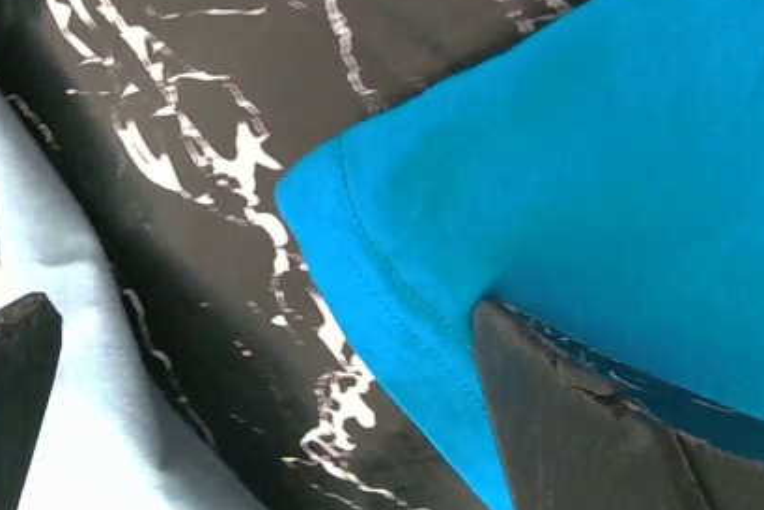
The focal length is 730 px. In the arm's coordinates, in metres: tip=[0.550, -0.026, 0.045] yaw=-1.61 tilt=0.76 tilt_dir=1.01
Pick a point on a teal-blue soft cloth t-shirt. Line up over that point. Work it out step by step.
Teal-blue soft cloth t-shirt: at (649, 178)
Going straight down, the gripper lands at: (340, 260)
Offset right in the picture ≈ 0.058 m
Offset up in the picture ≈ 0.039 m
Picture right, in the arm's axes = (cos(yaw), sin(yaw)) = (cos(-1.61), sin(-1.61)) = (-0.039, -0.999)
Picture up, in the arm's axes = (-sin(yaw), cos(yaw)) = (0.999, -0.039)
Move = offset right · picture right + offset up · picture up = 0.058 · (-0.039, -0.999) + 0.039 · (0.999, -0.039) = (0.037, -0.059) m
Goal = tip + move = (0.550, -0.026) + (0.037, -0.059) = (0.587, -0.085) m
Distance to move = √(0.037² + (-0.059)²) = 0.070 m
Lined up already (within 0.02 m)? 0.070 ≥ 0.02, so no
